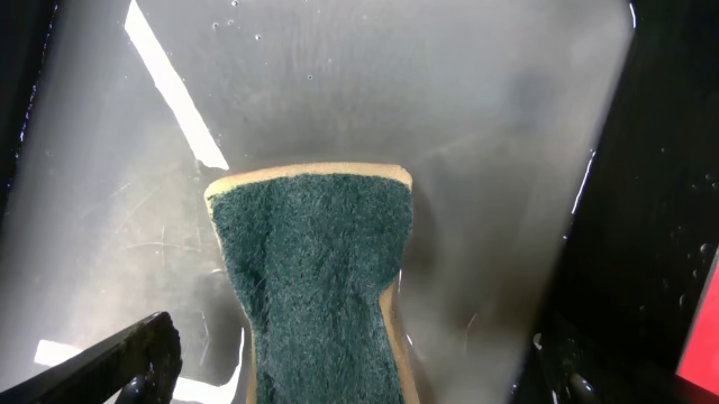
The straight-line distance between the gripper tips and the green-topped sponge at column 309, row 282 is 0.02 m.
